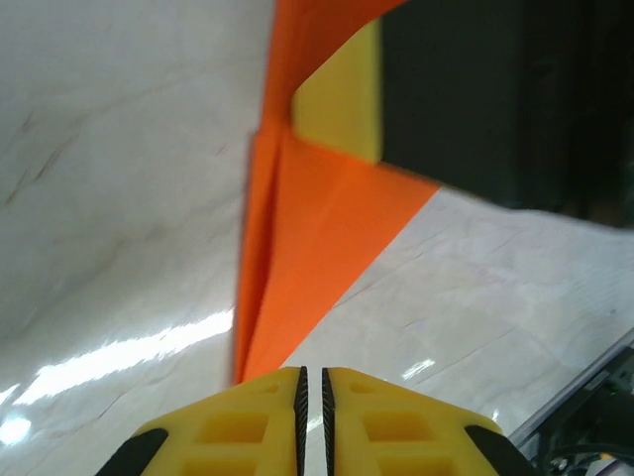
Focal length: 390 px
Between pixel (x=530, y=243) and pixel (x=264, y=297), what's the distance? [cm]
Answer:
19.7
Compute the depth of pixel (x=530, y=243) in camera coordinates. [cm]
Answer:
25.4
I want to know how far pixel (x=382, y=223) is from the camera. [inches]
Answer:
6.7
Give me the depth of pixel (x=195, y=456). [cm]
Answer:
5.7
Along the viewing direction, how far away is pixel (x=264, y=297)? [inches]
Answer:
5.6
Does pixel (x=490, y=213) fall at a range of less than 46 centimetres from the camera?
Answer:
yes
